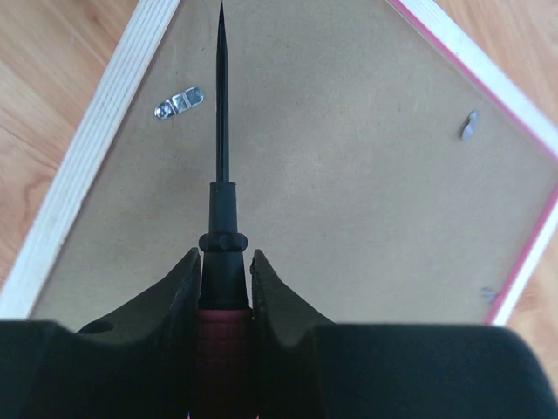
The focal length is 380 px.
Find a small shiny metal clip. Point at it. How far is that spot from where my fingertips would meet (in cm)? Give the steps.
Where the fingertips would meet: at (227, 256), depth ≈ 14.9 cm
Small shiny metal clip: at (190, 98), depth ≈ 17.7 cm
Forward = object depth - fingertip depth = 17.7 - 14.9 = 2.8 cm
Right of the fingertips ≈ -1.9 cm
Down from the fingertips ≈ -7.1 cm
Straight-line distance = sqrt(forward^2 + right^2 + down^2) = sqrt(2.8^2 + (-1.9)^2 + (-7.1)^2) = 7.9 cm
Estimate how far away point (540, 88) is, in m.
0.280
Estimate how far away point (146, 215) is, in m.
0.182
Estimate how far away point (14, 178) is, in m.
0.166
